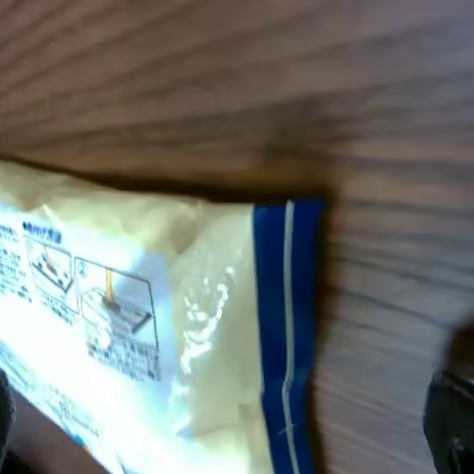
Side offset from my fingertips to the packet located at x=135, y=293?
Seen from the wrist camera, the packet located at x=135, y=293 is offset from the fingertips by 2.3 centimeters left.

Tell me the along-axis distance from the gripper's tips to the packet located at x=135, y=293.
Moving straight along its axis, the tool tip reaches the level of the packet located at x=135, y=293 after 3.2 centimeters.

